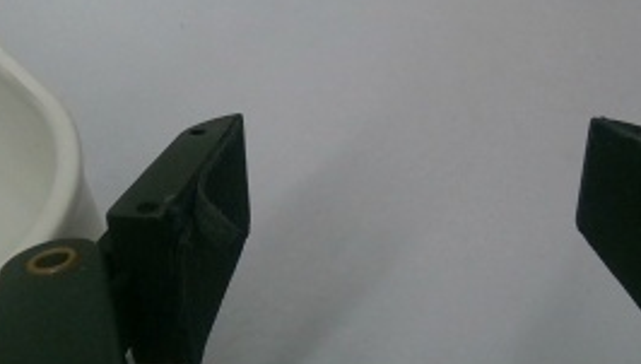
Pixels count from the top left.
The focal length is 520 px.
Find the depth of the spot at pixel [463, 316]. Report lengths in millimeters.
Answer:
~171mm
Distance of the spot at pixel [39, 165] from the lens (millimeters)?
Answer:
~174mm
distance camera the spot at pixel [114, 126]
Report lengths in millimeters.
Answer:
~189mm
What's the depth of the spot at pixel [618, 341] in this frame (millimeters)?
Answer:
~173mm
